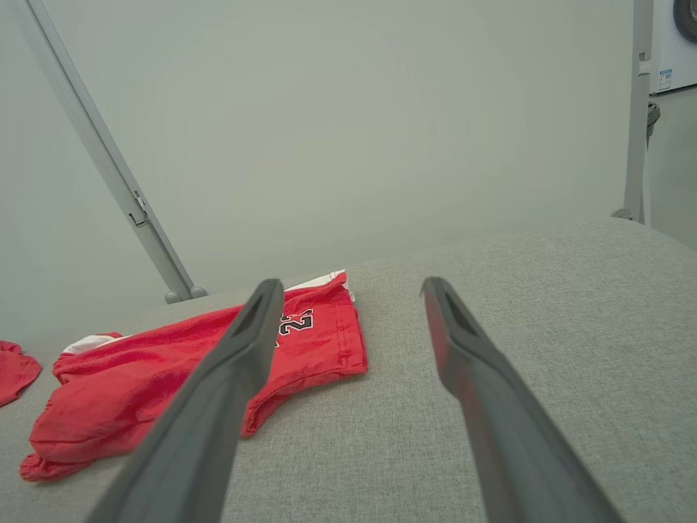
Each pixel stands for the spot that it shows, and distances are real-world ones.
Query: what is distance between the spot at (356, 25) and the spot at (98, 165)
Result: 576 mm.
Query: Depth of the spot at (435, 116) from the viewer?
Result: 600 mm.
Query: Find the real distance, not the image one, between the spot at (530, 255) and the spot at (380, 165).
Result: 352 mm.
